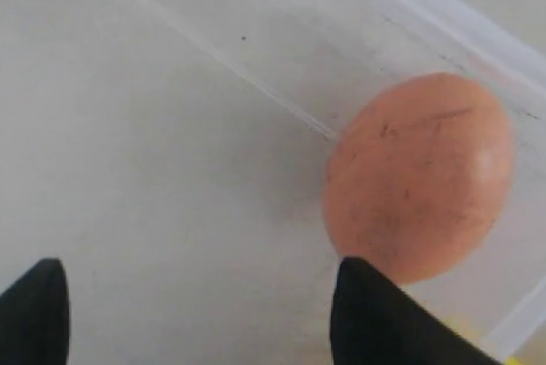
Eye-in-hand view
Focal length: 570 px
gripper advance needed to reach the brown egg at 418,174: 0.019 m
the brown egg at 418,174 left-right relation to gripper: right
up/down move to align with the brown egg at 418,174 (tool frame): up 0.020 m
